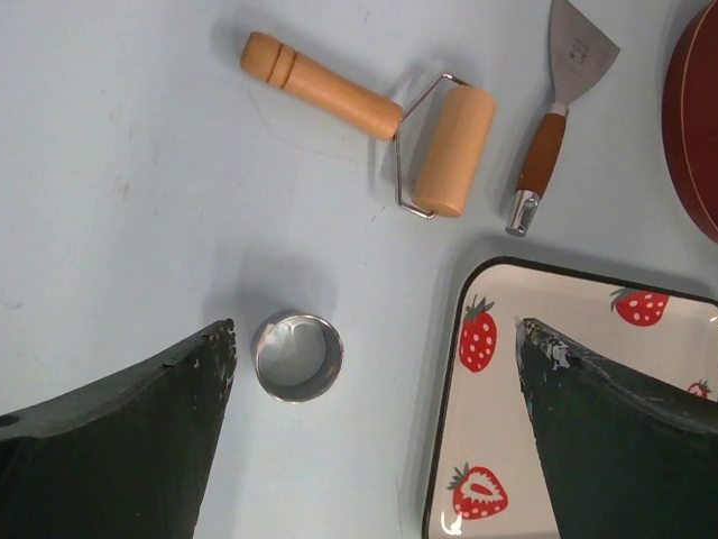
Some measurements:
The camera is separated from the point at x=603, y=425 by 3.5 inches.
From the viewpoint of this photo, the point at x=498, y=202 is 16.1 inches away.
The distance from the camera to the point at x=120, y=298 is 12.3 inches.
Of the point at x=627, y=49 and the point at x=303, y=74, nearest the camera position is the point at x=303, y=74.
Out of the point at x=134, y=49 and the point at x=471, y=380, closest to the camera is the point at x=134, y=49.
